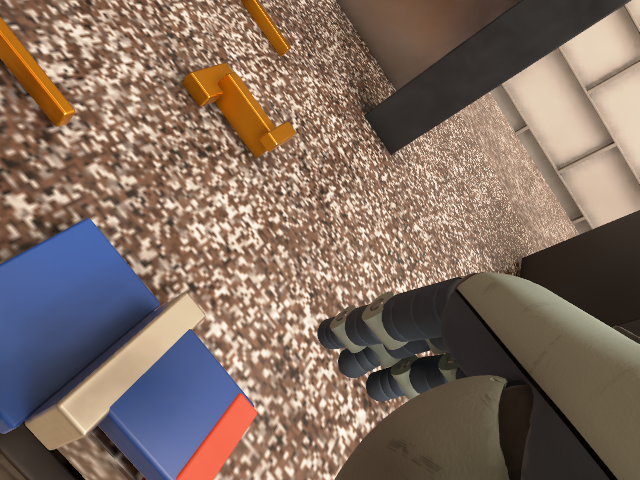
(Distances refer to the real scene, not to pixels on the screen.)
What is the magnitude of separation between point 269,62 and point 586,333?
18.07 inches

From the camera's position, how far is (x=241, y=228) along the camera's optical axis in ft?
1.165

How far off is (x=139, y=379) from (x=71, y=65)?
0.212 m

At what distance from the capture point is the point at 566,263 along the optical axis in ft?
2.340

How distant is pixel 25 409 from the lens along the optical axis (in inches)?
7.75

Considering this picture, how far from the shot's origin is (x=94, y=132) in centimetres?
29.7

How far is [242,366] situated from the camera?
304 mm

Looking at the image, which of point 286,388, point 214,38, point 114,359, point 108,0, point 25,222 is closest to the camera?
point 114,359

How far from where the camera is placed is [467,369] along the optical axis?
0.316 ft

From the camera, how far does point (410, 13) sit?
25.99 inches

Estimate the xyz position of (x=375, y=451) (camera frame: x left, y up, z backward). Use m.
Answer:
(-0.009, -0.035, -0.080)

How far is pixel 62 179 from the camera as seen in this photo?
0.268 m

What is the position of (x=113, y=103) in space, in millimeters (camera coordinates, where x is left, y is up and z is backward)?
(135, 89, -317)

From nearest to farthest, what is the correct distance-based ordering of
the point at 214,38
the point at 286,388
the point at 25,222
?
the point at 25,222 → the point at 286,388 → the point at 214,38

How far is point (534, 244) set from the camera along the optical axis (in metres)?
0.914

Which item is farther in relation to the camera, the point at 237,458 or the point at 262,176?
the point at 262,176

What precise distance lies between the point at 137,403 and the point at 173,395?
0.056ft

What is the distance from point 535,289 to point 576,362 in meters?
0.033

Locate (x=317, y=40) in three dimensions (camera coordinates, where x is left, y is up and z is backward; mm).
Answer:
(3, 243, -590)

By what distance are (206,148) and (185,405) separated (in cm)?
20.7

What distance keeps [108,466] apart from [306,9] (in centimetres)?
55.1

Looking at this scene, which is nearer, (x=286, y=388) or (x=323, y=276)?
(x=286, y=388)

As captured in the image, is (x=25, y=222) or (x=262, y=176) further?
(x=262, y=176)
